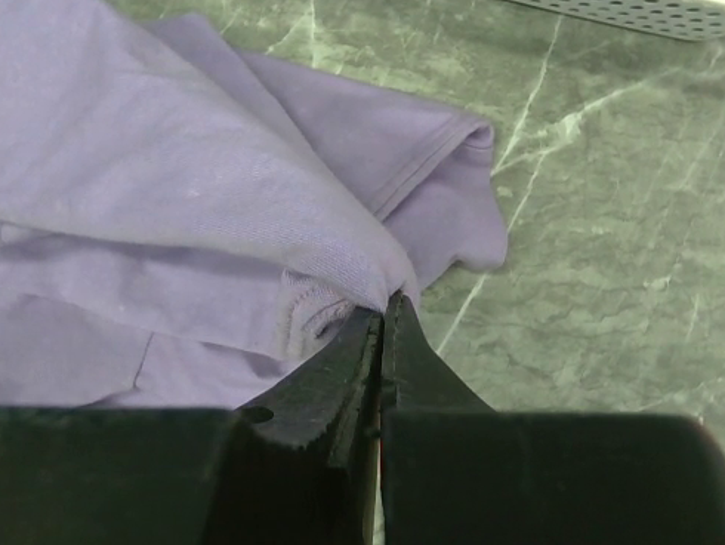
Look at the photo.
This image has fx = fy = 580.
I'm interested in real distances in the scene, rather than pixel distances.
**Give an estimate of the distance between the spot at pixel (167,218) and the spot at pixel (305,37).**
14.5 centimetres

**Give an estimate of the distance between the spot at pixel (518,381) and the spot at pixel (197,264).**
17.6 centimetres

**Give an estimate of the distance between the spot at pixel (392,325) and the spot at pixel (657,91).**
28.7 centimetres

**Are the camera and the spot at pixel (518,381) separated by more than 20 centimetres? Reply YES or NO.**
YES

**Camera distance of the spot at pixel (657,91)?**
32.2 centimetres

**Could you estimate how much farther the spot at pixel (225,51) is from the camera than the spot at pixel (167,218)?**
7.5 centimetres

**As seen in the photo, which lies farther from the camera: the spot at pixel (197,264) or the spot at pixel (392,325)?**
the spot at pixel (197,264)

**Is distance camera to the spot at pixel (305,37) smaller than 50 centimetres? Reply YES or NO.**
YES

